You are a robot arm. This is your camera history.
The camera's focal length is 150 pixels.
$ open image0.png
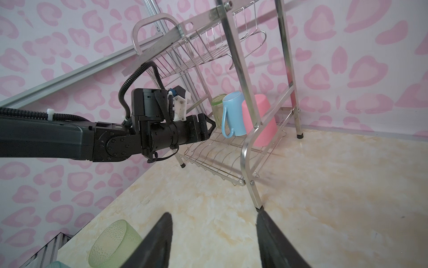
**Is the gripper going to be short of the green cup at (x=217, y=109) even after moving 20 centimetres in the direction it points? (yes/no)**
yes

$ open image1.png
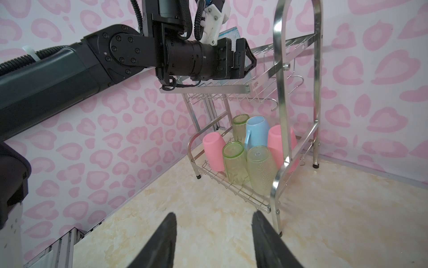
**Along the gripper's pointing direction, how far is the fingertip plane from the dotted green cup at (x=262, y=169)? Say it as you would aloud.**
twenty-one centimetres

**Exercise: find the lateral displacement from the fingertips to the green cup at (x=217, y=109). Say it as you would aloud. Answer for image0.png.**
right two centimetres

